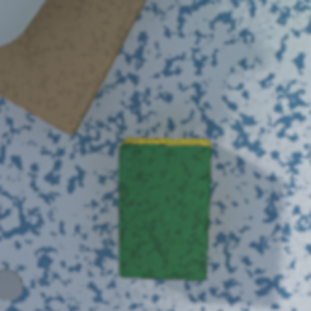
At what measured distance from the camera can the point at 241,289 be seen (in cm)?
40.5

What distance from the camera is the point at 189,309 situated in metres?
0.410

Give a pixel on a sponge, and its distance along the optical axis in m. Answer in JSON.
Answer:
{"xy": [164, 207], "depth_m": 0.367}

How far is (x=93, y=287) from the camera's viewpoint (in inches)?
16.23

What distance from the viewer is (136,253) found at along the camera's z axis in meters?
0.374

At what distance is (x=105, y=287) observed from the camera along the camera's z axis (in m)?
0.412

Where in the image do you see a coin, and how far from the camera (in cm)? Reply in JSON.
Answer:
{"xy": [6, 285], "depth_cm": 41.4}
